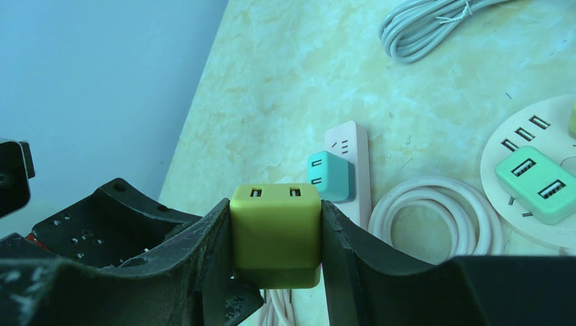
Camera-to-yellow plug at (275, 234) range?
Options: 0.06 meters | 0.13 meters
0.13 meters
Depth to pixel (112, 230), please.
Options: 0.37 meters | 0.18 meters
0.18 meters
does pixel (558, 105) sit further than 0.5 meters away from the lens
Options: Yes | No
No
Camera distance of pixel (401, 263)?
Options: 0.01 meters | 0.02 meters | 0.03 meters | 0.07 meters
0.07 meters
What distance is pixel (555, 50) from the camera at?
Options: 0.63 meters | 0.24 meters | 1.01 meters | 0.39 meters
0.24 meters
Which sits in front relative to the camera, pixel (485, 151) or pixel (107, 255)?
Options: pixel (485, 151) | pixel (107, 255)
pixel (107, 255)
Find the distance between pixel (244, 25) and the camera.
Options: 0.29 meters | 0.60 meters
0.60 meters
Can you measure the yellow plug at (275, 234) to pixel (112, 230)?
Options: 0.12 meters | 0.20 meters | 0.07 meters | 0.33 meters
0.12 meters
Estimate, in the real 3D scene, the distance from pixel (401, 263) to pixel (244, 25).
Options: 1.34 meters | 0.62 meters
0.62 meters
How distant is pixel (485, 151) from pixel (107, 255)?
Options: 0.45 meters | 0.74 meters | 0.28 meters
0.28 meters
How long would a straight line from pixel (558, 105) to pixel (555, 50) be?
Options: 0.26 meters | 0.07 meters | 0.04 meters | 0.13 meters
0.07 meters
